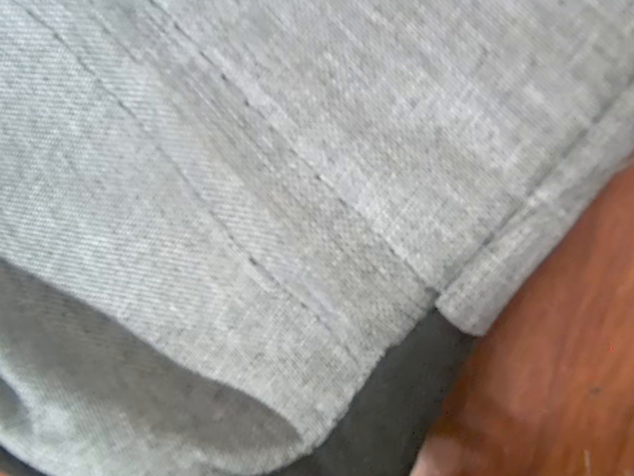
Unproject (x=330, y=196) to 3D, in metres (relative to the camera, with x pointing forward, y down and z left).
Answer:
(0.092, -0.006, -0.003)

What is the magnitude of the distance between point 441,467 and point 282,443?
2.9 cm

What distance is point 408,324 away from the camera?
93 mm

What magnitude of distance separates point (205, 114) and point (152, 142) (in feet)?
0.038

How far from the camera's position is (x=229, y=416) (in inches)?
4.12

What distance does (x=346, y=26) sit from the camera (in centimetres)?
8.9

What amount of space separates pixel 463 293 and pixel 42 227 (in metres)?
0.081

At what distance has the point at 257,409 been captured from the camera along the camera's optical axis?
103mm

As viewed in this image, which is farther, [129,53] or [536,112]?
[129,53]

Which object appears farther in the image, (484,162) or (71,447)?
(71,447)

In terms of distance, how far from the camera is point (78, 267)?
11.5 centimetres

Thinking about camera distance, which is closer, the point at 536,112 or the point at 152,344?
the point at 536,112

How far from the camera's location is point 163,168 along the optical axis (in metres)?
0.103

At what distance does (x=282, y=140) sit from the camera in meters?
0.094

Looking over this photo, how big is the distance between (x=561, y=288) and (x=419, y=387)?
2.9 cm

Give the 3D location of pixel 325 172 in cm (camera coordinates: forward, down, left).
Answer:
(9.2, -1.0, -0.2)

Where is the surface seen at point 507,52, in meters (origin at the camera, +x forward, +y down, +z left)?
(0.081, -0.026, -0.029)

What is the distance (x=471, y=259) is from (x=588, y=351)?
2.6cm

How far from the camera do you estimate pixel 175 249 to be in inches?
4.09

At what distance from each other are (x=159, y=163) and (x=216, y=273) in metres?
0.020

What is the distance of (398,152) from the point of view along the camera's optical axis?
3.45 inches
